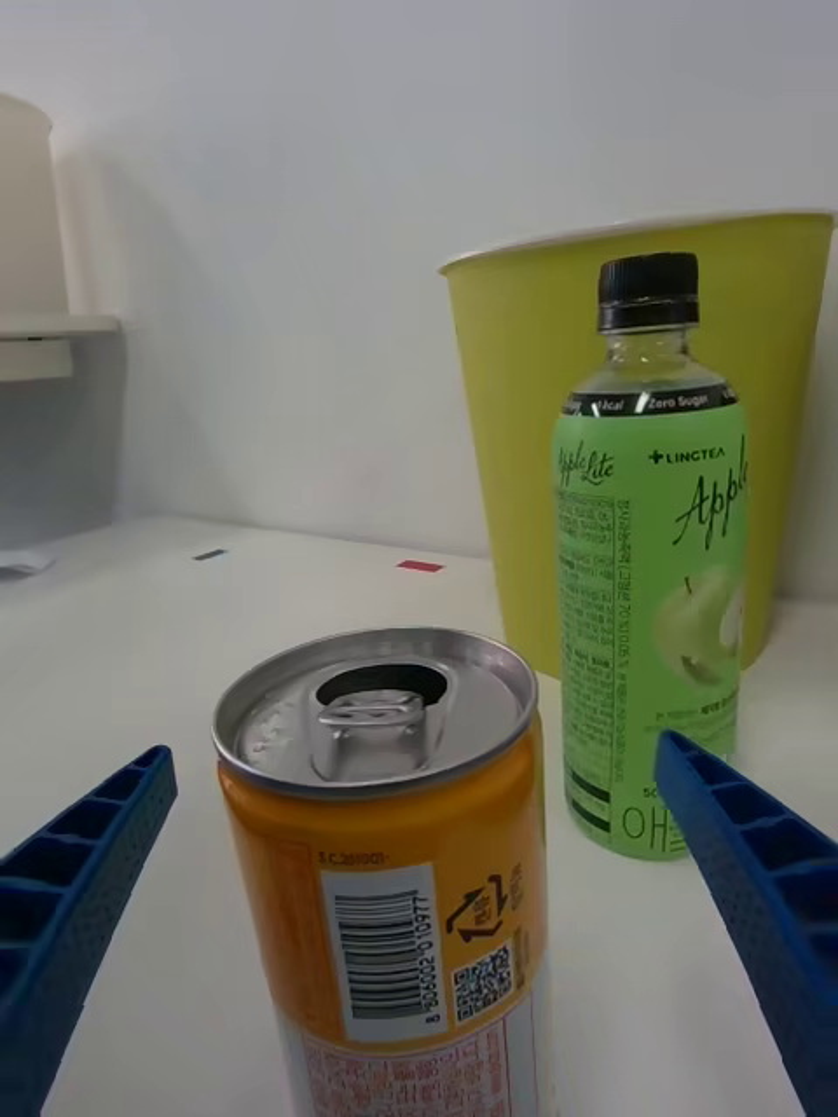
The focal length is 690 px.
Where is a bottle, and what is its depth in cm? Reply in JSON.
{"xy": [650, 475], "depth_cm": 20.4}
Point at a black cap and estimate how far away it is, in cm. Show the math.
Position in the image: (659, 288)
Endpoints: (599, 294), (697, 288)
Size in the image = √((697 - 599)² + (294 - 288)²) = 98 px
Actual size ≈ 2.9 cm
Distance = focal length × actual size / size in the image = 690 × 2.9 / 98 = 20.4 cm
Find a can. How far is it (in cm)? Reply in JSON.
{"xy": [388, 835], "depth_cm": 8.8}
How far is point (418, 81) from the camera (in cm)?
50.7
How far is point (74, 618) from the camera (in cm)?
56.4
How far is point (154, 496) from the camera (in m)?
0.895
